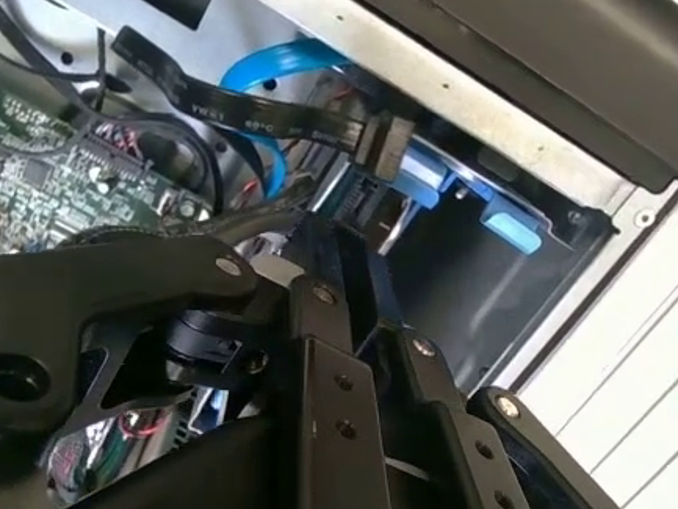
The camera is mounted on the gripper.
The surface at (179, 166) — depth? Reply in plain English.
That's 30.4 cm.
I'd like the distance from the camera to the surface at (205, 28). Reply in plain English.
Around 20.3 cm.
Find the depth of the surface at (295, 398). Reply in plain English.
Around 8.6 cm.
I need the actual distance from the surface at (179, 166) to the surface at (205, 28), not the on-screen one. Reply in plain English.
11.1 cm
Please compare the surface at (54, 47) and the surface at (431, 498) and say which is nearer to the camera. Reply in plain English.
That would be the surface at (431, 498).
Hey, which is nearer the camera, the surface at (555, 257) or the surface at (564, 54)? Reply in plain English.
The surface at (564, 54), it seems.
